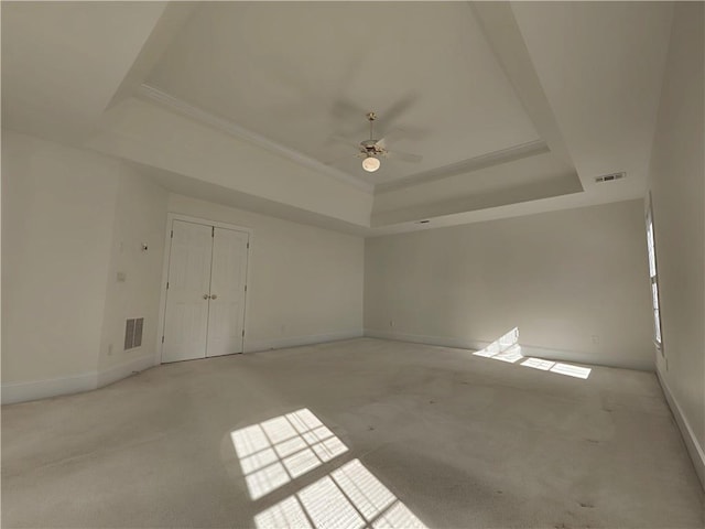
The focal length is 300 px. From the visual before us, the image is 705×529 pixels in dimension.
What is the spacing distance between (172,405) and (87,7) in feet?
9.94

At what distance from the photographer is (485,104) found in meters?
3.35

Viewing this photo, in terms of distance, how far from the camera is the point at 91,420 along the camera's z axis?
2.48 metres

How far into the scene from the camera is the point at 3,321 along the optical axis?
112 inches

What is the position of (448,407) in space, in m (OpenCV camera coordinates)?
(0.93, 1.38, 2.90)

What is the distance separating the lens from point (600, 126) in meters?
2.78

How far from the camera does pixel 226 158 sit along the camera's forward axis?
4.18m

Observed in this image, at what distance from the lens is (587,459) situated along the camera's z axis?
198 cm

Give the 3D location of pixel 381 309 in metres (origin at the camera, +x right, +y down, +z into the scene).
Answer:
(0.73, 1.12, 7.50)

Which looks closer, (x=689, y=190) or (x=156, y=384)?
(x=689, y=190)

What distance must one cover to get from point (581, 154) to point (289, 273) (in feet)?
16.4

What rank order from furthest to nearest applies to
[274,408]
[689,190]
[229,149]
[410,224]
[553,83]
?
[410,224], [229,149], [274,408], [553,83], [689,190]

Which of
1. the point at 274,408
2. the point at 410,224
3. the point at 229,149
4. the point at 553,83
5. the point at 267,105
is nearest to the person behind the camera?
the point at 553,83

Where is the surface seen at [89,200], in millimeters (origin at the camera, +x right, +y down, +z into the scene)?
(-2916, -715, 3326)

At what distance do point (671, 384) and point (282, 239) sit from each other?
18.9 ft

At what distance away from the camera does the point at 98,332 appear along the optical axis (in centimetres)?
332

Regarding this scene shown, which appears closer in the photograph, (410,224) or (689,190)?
(689,190)

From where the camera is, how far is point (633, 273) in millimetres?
4547

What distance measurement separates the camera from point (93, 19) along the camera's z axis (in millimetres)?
1778

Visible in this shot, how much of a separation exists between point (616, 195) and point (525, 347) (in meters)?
2.80

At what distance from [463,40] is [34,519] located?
13.2 ft

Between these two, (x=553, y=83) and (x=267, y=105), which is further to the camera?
(x=267, y=105)

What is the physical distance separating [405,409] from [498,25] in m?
3.06
